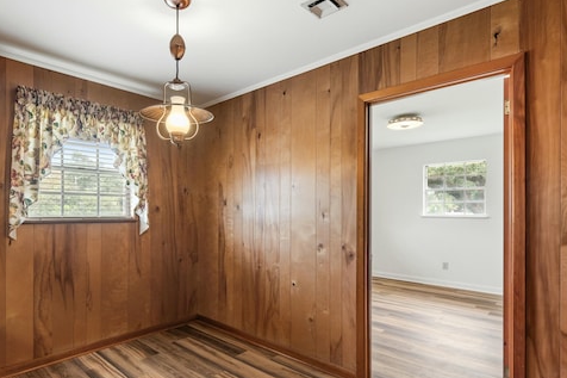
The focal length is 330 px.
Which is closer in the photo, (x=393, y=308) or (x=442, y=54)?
(x=442, y=54)

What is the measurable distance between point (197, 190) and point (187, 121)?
2007 mm

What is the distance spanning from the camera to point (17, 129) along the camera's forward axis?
240cm

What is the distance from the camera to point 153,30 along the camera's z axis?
2235mm

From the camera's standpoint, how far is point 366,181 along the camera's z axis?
99.8 inches

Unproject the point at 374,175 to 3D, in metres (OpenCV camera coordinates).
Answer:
(1.80, -0.23, 6.84)

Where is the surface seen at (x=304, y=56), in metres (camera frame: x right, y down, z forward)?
(0.15, -1.05, 2.73)

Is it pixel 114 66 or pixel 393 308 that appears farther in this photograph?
pixel 393 308

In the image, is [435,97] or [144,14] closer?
[144,14]

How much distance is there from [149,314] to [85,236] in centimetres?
105

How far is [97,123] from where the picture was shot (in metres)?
2.86

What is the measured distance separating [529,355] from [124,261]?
3.12m

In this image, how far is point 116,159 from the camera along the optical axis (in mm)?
3020

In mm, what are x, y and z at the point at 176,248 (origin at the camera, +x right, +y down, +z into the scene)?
(-1191, 668, 3494)

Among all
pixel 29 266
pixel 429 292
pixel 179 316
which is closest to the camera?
pixel 29 266

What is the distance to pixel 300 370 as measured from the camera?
2.61 meters

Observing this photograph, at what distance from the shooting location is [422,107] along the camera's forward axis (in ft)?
13.4

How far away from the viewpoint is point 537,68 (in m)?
1.97

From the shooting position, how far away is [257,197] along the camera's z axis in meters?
3.22

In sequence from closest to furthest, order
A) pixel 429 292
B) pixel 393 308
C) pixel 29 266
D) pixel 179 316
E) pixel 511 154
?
pixel 511 154, pixel 29 266, pixel 179 316, pixel 393 308, pixel 429 292

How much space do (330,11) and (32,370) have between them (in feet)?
11.2

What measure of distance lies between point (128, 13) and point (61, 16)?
0.44 meters

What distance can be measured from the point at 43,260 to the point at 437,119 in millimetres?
4750
